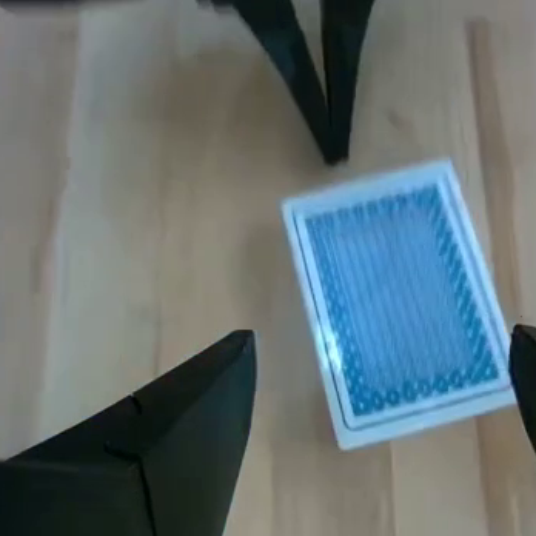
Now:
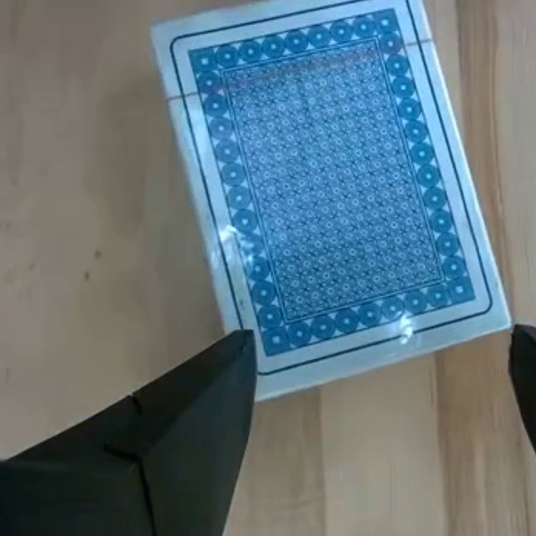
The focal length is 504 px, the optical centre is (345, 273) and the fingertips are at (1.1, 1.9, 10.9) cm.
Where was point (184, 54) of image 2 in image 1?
[301, 218]
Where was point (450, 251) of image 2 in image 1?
[480, 345]
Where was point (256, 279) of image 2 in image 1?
[347, 365]
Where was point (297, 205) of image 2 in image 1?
[374, 314]
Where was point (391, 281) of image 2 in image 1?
[440, 365]
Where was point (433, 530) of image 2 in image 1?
out of view
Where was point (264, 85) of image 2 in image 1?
[351, 235]
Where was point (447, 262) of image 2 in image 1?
[478, 352]
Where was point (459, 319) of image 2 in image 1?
[490, 392]
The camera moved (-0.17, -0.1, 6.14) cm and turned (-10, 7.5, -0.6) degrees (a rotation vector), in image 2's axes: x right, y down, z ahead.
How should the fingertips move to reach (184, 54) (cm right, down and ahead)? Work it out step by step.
Same point in image 1: (301, 218)
Lens distortion: small
Without the rotation = (301, 218) rotated by (10, -7.5, 0.6) degrees = (231, 123)
Shift in y = 123 - 54 = 69 px
Pixels from centre = 123 - 273 = -150 px
Depth = (focal length × move down - pixels from centre × move ahead) / shift = (504 × (-0.1) - (-150) × 6.14) / 69 = (-50.4 - (-921)) / 69 = 870.6 / 69 = 12.6 cm
Right of the camera = (x - centre x) × depth / focal length = (184 - 345) × 12.6 / 504 = -4.0 cm
Down from the camera = (y - centre y) × depth / focal length = (54 - 273) × 12.6 / 504 = -5.5 cm
Offset = (right, down, depth) - fingertips = (-4.0, -5.5, 12.6) - (1.1, 1.9, 10.9) = (-5.1, -7.4, 1.7) cm
Between the fingers? no
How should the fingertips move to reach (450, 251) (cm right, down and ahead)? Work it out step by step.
Same point in image 1: (480, 345)
Lens distortion: small
Without the rotation = (480, 345) rotated by (10, -7.5, 0.6) degrees = (410, 257)
Shift in x = 410 - 450 = -40 px
Pixels from centre = 410 - 345 = 65 px
Depth = (focal length × move right - pixels from centre × move ahead) / shift = (504 × (-0.17) - 65 × 6.14) / (-40) = (-85.68 - 399.1) / (-40) = -484.78 / (-40) = 12.1 cm
Right of the camera = (x - centre x) × depth / focal length = (450 - 345) × 12.1 / 504 = 2.5 cm
Down from the camera = (y - centre y) × depth / focal length = (251 - 273) × 12.1 / 504 = -0.5 cm
Offset = (right, down, depth) - fingertips = (2.5, -0.5, 12.1) - (1.1, 1.9, 10.9) = (1.4, -2.4, 1.2) cm
Between the fingers? no
